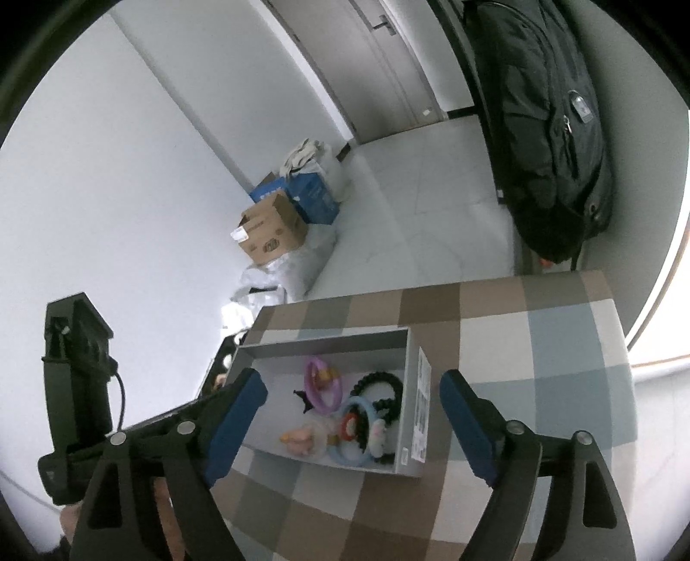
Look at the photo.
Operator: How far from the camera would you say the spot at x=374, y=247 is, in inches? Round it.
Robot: The spot at x=374, y=247 sits about 43 in away.
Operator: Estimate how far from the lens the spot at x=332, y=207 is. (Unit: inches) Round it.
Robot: The depth is 55 in.
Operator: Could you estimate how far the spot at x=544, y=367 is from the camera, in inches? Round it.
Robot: Looks like 6 in.
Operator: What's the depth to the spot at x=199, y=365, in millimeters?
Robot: Depth: 964 mm.
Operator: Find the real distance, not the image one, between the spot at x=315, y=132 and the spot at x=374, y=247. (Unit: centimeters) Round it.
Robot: Estimated: 135 cm.
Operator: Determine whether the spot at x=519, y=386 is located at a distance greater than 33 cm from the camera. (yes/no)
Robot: no
